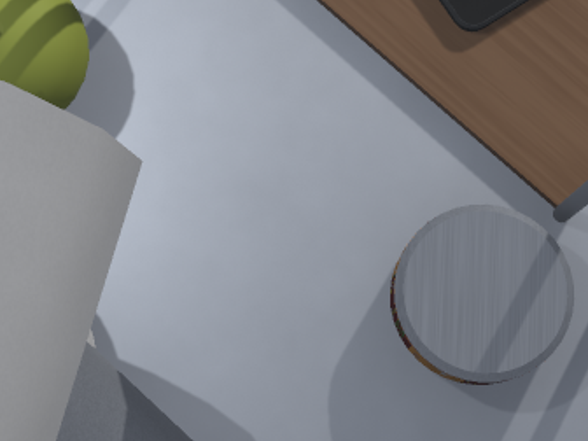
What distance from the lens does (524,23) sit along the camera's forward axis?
741 mm

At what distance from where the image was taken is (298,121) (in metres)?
0.740

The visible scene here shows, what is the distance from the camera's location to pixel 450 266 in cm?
69.4

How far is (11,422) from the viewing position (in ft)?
0.857

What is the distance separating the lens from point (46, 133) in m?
0.259

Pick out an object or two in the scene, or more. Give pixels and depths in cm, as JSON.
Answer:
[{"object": "can", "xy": [482, 294], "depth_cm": 69.2}]

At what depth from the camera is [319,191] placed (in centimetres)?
73.4

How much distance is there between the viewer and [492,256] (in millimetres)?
695
